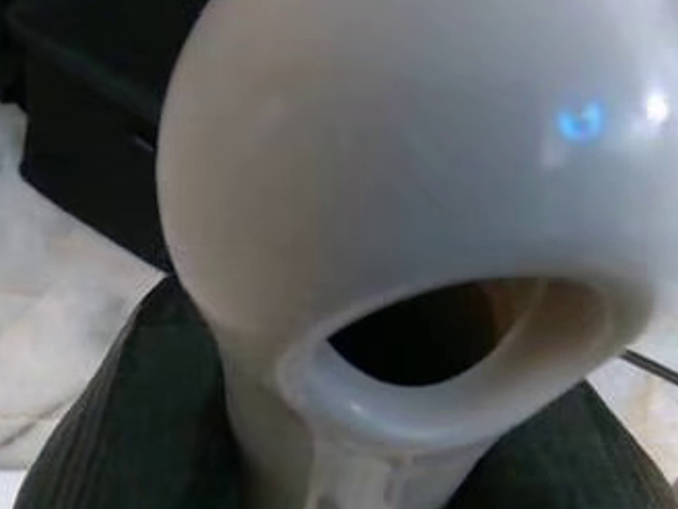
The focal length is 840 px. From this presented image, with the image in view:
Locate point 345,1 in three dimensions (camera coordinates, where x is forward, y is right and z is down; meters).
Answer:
(0.058, 0.000, -0.017)

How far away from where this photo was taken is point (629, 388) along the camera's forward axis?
1153 mm

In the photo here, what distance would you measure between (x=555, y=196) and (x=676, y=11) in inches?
0.74

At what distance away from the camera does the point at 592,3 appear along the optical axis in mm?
59

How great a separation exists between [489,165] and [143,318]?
0.036m

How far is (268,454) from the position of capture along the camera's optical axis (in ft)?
0.213

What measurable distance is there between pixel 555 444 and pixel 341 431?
0.069 feet

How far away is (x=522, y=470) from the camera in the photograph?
70 millimetres

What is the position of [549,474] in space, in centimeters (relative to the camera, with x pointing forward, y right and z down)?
(6.9, 1.7, 1.8)

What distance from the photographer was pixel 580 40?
5.8cm

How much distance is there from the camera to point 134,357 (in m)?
0.071

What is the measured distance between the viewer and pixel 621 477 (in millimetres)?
69

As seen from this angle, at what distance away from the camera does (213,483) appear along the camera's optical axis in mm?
65

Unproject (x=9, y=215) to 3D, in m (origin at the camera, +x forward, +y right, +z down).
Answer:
(0.975, -0.393, -0.047)

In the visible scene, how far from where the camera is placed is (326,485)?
2.57 inches
